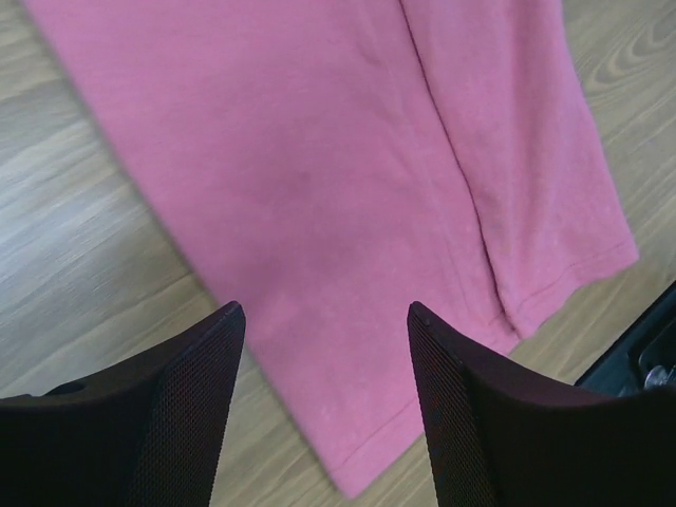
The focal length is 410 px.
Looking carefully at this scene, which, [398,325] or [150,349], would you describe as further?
[398,325]

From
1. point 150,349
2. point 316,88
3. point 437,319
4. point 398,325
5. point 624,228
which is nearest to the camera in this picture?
point 150,349

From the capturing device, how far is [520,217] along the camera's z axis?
26.5 cm

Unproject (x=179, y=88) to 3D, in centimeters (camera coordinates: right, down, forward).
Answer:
(-6.7, -7.1, 17.1)

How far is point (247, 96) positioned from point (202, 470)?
14.8cm

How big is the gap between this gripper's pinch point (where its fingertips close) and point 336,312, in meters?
0.072

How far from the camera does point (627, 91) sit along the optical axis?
290 mm

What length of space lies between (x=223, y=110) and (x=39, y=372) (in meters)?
0.135

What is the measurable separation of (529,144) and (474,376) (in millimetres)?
223

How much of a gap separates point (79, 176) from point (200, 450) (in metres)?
0.125

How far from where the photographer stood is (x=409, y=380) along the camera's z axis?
0.815ft

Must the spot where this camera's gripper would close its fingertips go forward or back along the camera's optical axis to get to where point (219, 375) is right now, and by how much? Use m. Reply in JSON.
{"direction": "back", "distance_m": 0.032}

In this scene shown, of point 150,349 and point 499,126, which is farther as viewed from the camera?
point 499,126

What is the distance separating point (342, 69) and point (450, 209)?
0.099 meters

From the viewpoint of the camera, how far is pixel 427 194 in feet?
0.763

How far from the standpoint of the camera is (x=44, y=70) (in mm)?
156

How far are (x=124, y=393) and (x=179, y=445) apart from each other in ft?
0.085

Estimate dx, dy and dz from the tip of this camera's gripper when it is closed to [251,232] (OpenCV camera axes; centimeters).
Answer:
(-3.5, -3.1, 4.4)

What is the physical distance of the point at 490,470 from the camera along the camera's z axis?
0.221ft

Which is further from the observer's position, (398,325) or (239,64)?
(398,325)

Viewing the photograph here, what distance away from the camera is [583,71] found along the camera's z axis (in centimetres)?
26.9

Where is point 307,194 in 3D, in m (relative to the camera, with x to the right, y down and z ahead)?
(-0.016, -0.031, 0.202)

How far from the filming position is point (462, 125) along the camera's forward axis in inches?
9.31

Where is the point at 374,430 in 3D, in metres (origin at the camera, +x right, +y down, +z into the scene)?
(0.020, 0.102, 0.243)

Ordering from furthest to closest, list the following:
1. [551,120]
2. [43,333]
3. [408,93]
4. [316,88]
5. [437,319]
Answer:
[551,120]
[408,93]
[316,88]
[43,333]
[437,319]

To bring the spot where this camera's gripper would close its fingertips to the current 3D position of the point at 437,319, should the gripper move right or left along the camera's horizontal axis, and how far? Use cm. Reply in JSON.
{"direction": "right", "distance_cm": 3.5}

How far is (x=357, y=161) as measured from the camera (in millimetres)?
209
